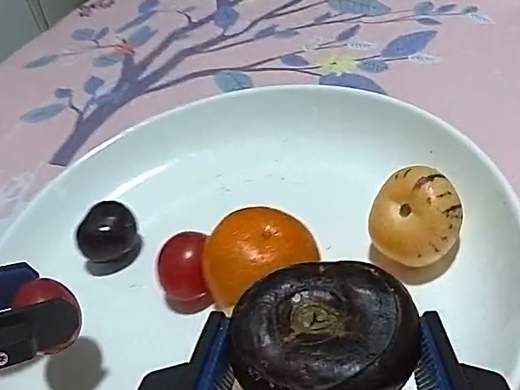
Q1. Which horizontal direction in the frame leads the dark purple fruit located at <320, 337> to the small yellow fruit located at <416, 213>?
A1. right

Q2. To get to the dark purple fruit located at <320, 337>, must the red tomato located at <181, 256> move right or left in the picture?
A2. right

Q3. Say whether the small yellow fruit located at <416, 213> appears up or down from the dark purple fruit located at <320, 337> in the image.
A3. up

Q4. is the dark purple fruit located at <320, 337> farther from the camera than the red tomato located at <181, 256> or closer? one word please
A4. closer

